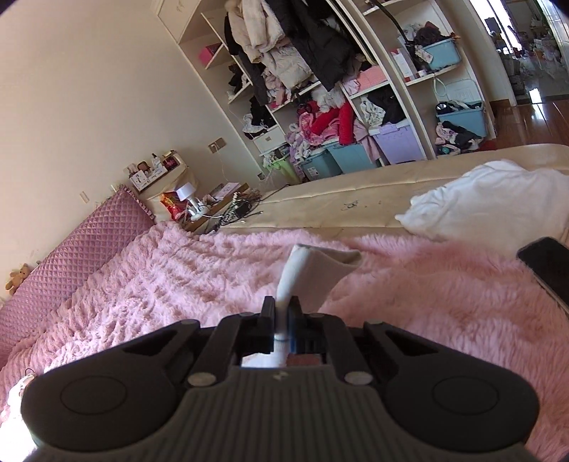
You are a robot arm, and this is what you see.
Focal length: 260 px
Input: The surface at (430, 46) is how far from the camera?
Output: 107.8 centimeters
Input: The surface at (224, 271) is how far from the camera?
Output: 60.1 centimeters
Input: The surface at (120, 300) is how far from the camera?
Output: 106.6 centimeters
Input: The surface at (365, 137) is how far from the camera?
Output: 158.9 centimeters
